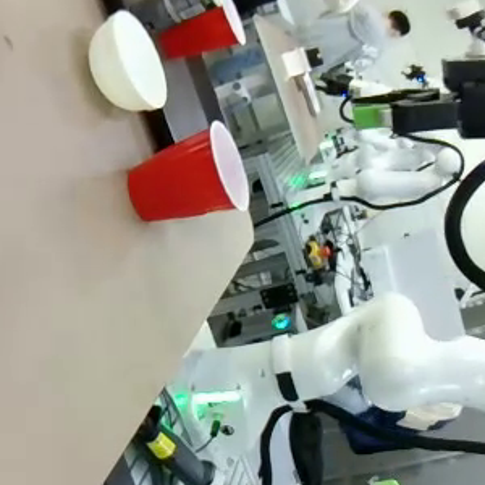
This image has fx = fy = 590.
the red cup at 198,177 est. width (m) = 0.077
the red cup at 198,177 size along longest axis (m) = 0.130
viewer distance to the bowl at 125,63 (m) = 0.554
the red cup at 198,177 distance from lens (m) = 0.578
